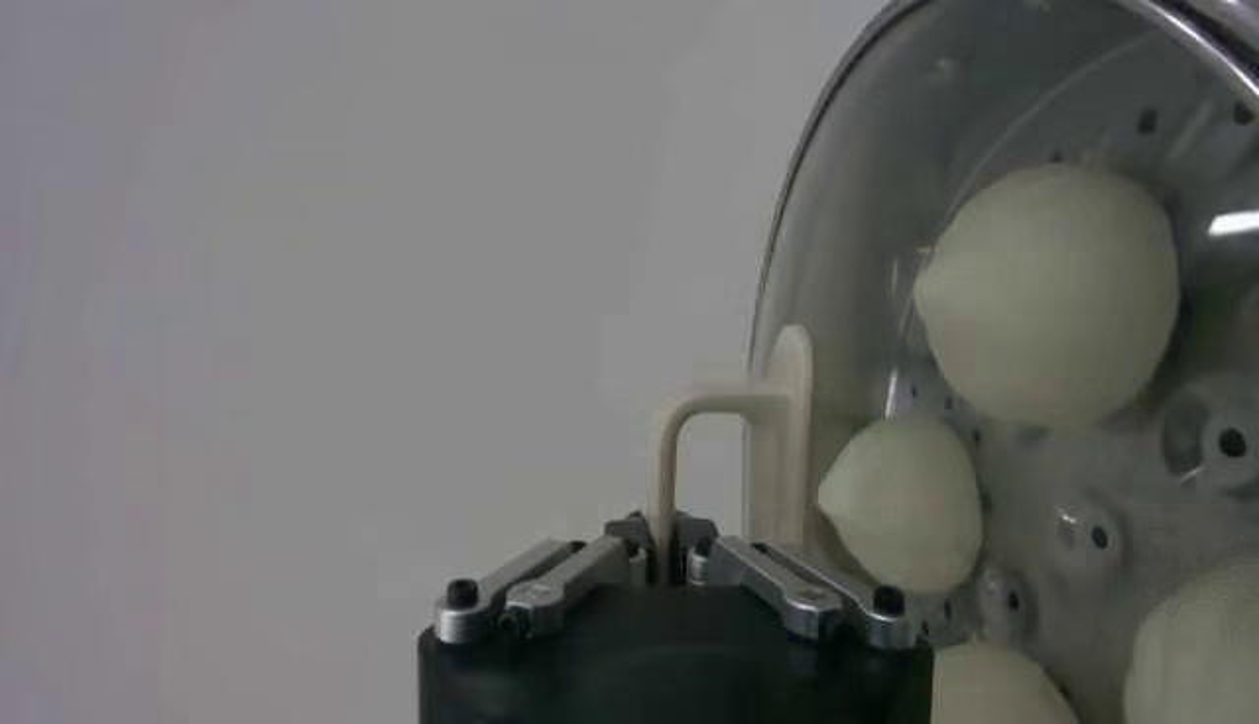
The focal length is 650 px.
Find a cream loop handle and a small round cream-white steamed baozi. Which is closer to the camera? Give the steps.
Cream loop handle: at (693, 457), depth ≈ 53.7 cm
Small round cream-white steamed baozi: at (1047, 292), depth ≈ 17.2 cm
Compare the depths: 17.2 < 53.7
Closer to the camera: small round cream-white steamed baozi
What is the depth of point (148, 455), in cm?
51.0
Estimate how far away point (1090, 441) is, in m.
0.205
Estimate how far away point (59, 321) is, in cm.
49.1
